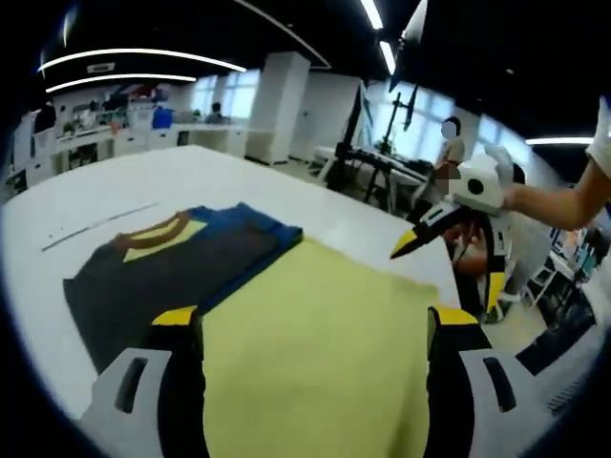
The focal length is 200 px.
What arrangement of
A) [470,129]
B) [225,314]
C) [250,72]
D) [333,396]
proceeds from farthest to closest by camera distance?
[250,72] → [470,129] → [225,314] → [333,396]

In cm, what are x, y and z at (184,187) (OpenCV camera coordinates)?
(-30.2, -9.0, 40.0)

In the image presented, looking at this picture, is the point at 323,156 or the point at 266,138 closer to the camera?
the point at 323,156

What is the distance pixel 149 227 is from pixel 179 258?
107 millimetres

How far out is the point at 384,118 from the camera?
3665 millimetres

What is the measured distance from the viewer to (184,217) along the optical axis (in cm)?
28.3

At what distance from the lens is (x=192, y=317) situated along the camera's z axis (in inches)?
3.06

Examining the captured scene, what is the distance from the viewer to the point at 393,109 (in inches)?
57.08

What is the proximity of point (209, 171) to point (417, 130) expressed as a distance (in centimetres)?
430.7

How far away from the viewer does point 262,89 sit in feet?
11.44

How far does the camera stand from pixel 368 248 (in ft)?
1.15

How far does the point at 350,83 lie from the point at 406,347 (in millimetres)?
4883

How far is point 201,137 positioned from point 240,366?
11.228ft

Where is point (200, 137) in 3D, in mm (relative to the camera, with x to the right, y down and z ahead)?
(-1838, -1420, 2678)

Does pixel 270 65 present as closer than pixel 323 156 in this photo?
No

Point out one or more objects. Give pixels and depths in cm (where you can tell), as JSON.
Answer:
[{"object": "folded garment", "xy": [158, 277], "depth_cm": 17.0}, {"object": "white table", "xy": [105, 187]}, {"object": "yellow template sheet", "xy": [326, 325], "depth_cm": 18.7}]

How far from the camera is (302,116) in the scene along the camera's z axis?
437.3 cm

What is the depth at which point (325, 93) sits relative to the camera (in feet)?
13.08
